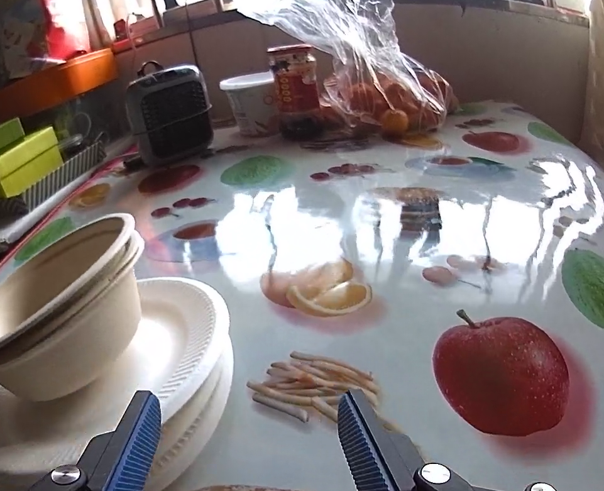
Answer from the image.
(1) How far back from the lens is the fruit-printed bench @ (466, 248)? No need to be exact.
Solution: The camera is 28 centimetres from the fruit-printed bench @ (466, 248).
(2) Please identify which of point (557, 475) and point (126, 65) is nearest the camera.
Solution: Pretty sure it's point (557, 475).
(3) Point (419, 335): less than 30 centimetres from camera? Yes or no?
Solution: Yes
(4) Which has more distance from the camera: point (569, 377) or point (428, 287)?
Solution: Point (428, 287) is farther.
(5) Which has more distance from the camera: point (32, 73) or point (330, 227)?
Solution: Point (32, 73).
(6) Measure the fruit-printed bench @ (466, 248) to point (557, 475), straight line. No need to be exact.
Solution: Roughly 18 centimetres in a straight line.
